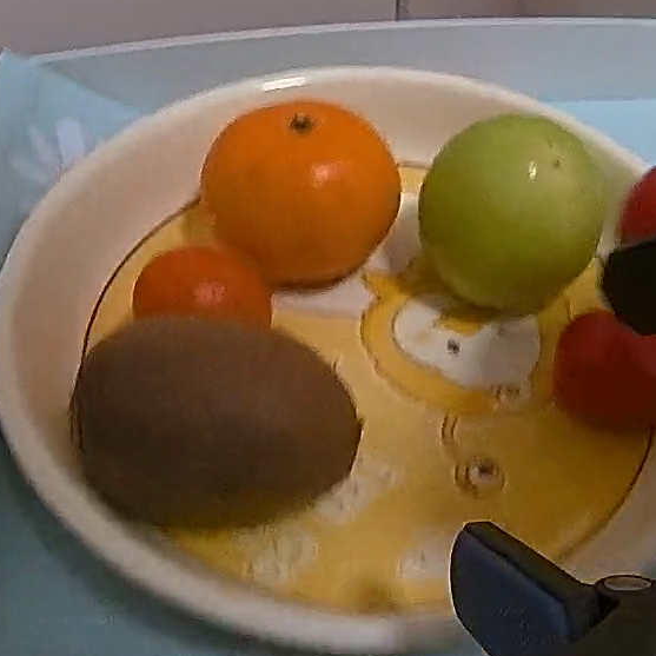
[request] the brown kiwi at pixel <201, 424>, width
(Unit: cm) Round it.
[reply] roughly 6 centimeters
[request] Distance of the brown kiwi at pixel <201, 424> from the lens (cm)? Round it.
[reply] roughly 19 centimeters
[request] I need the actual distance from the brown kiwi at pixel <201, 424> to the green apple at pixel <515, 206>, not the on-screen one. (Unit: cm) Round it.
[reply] roughly 10 centimeters
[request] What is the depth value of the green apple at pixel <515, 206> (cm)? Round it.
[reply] roughly 21 centimeters
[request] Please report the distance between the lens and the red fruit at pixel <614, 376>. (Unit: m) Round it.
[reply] roughly 0.20 meters
